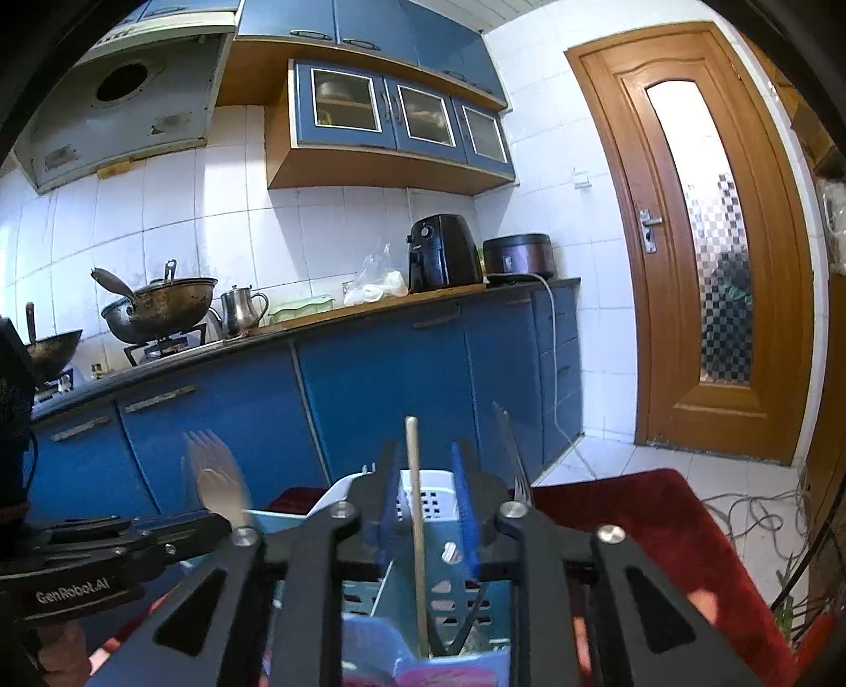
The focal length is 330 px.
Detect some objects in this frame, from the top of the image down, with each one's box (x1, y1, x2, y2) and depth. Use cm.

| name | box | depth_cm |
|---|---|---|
| wooden door | [385, 77, 467, 163] | 100.6 |
| black air fryer | [407, 214, 483, 293] | 106.2 |
| rice cooker | [483, 233, 556, 283] | 127.4 |
| white plastic bag | [344, 241, 408, 306] | 102.8 |
| silver metal kettle | [209, 285, 269, 338] | 85.3 |
| wooden door | [461, 291, 546, 485] | 100.2 |
| gas stove | [124, 322, 206, 367] | 58.5 |

